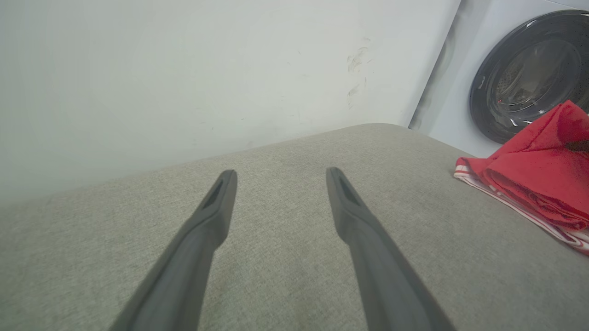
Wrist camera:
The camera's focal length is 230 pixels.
Going straight from the white washing machine at pixel <524, 73> to the point at <482, 250> covers 93.7cm.
Along the camera's viewing axis, the white washing machine at pixel <524, 73> is 76.2cm out.
The point at <416, 171> has a depth from the camera of 32.9cm.
Along the camera's viewing axis, the point at <482, 250> is 20.6cm out.
The z-distance from the camera to the pale wall at pixel <184, 69> is 39.2cm.
Comparing the point at <314, 186> with the point at <454, 145>, the nearer to the camera is the point at <314, 186>.
When the point at <71, 61> and the point at <266, 89> are compared by distance to the camera, the closer is the point at <71, 61>.
The actual distance between the point at <454, 145> and the pale wall at pixel <184, 69> is close to 107.8cm.
